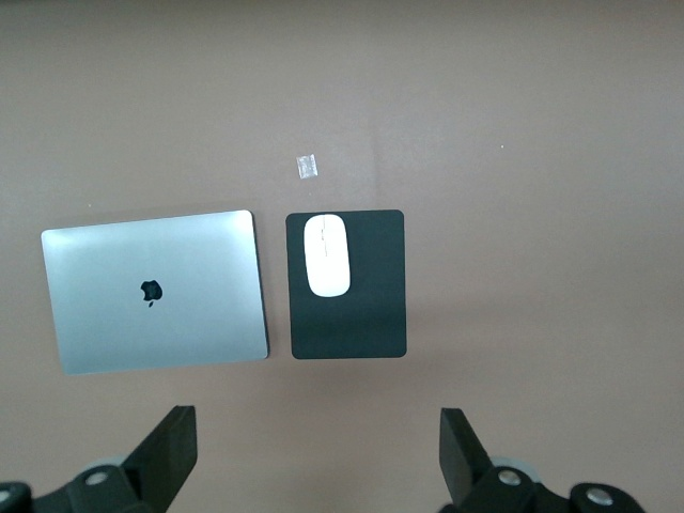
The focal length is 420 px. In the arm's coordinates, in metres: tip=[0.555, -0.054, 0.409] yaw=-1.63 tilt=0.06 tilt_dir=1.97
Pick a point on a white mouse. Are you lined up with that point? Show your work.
White mouse: at (326, 253)
Spot straight below the gripper: (353, 272)
Gap right in the image ≈ -0.036 m
Gap up in the image ≈ 0.028 m
Image right, in the arm's axes = (cos(yaw), sin(yaw)) = (cos(-1.63), sin(-1.63)) = (-0.059, -0.998)
Image up, in the arm's axes = (-sin(yaw), cos(yaw)) = (0.998, -0.059)
Move = gap right × image right + gap up × image up = -0.036 × (-0.059, -0.998) + 0.028 × (0.998, -0.059) = (0.030, 0.034) m
Goal = tip + move = (0.555, -0.054) + (0.030, 0.034) = (0.585, -0.020) m
Length of the move = √(0.030² + 0.034²) = 0.045 m
Lined up (within 0.02 m)? 0.045 ≥ 0.02, so no
